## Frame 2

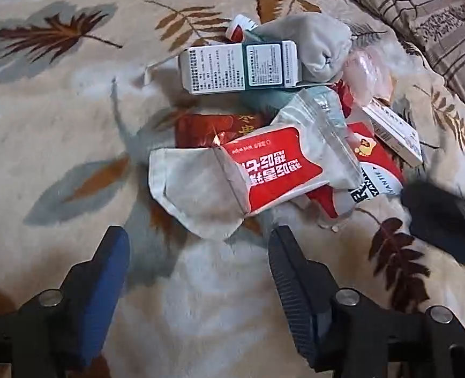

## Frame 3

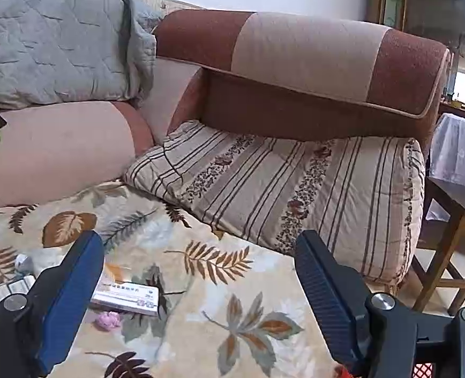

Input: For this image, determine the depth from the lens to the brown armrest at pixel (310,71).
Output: around 0.774m
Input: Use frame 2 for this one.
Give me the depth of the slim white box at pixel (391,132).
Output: around 0.286m
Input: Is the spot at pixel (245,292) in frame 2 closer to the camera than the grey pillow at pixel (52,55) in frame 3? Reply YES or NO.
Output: YES
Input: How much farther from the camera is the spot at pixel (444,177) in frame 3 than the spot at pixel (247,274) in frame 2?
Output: 1.349m
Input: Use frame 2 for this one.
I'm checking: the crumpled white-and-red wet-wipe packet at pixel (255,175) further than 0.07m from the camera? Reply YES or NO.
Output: YES
